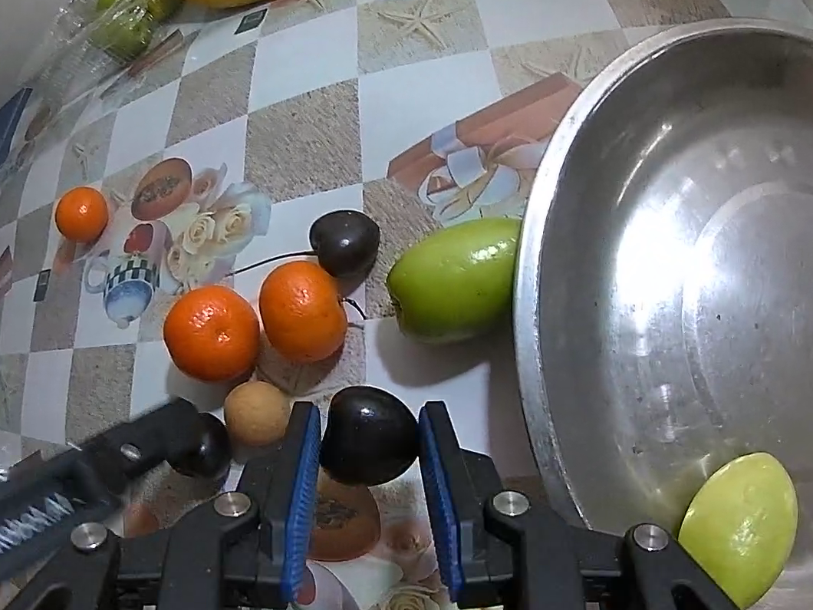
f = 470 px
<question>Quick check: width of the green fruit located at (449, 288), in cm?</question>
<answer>Roughly 4.0 centimeters.</answer>
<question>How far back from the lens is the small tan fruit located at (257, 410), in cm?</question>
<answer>Roughly 16.9 centimeters.</answer>
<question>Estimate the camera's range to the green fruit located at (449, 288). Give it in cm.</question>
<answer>Roughly 14.0 centimeters.</answer>
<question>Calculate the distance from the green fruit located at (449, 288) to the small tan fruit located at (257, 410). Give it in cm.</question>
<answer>Roughly 8.5 centimeters.</answer>
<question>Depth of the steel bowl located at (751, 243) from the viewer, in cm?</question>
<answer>Roughly 13.0 centimeters.</answer>
